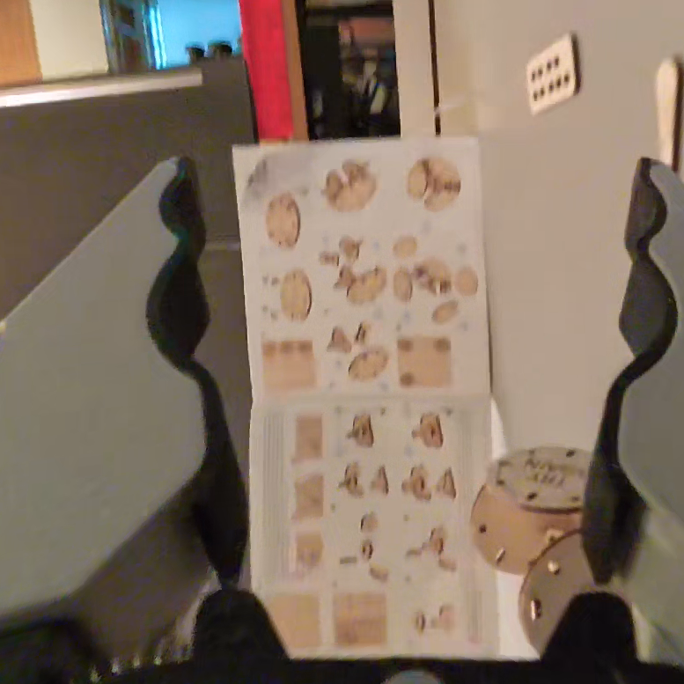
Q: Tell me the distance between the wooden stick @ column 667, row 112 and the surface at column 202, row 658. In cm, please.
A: 21.4
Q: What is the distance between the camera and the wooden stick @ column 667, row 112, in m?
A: 0.211
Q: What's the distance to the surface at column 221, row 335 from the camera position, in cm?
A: 54.5
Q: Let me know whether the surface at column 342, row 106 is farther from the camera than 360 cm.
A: nope
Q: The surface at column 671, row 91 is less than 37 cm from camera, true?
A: yep
